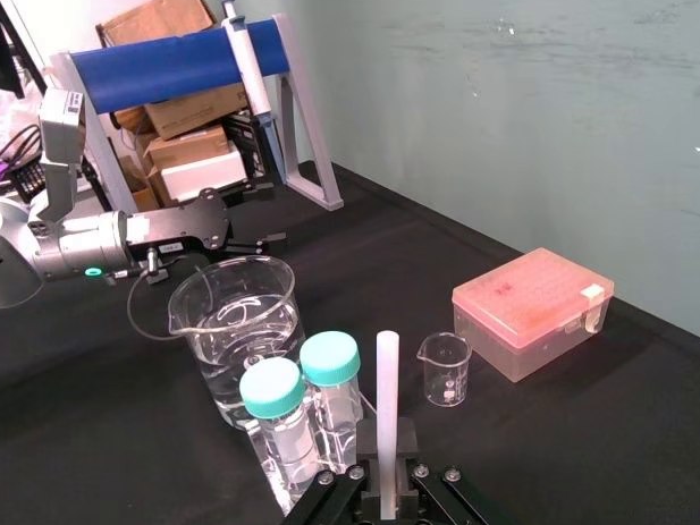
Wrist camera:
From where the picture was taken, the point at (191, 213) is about 446 mm away.
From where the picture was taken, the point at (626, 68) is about 614 mm away.
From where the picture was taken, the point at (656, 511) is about 272 mm away.
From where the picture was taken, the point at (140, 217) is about 442 mm away.
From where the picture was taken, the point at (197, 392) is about 410 mm away.
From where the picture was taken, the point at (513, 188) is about 879 mm away.
